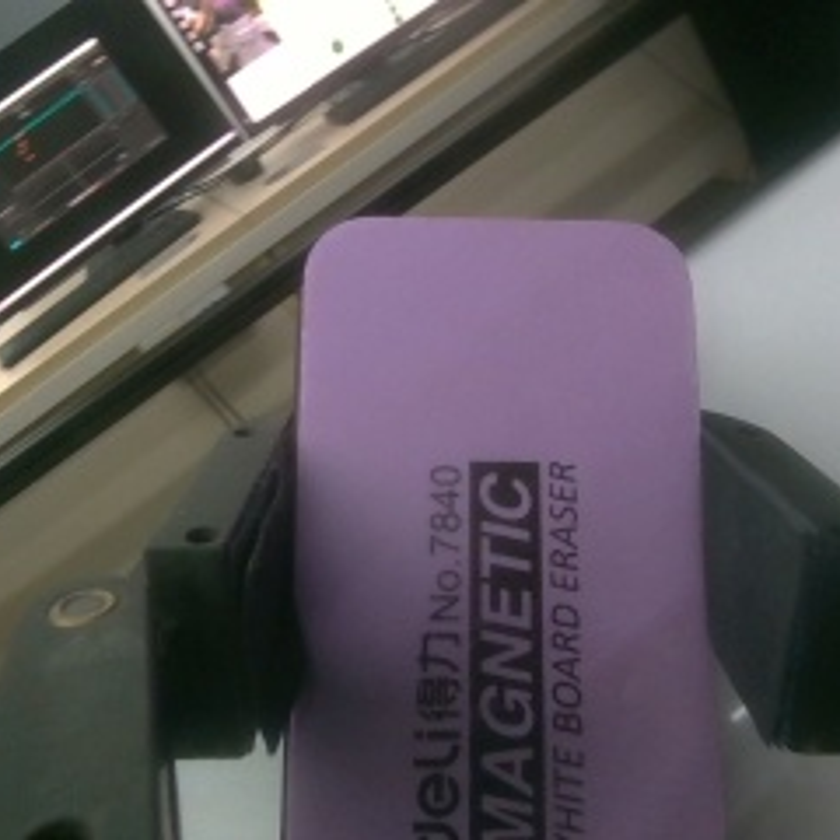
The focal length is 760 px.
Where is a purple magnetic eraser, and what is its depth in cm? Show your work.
Pixel: (505, 708)
Endpoints: (299, 530), (698, 530)
Span in pixels = 698 − 299 = 399 px
True span ≈ 4.6 cm
Depth = focal length × true span ÷ span in pixels = 760 × 4.6 ÷ 399 = 8.8 cm
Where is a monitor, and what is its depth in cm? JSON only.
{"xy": [78, 127], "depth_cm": 150.4}
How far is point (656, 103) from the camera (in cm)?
141.7
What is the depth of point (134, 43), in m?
1.478
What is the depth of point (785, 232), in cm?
12.4
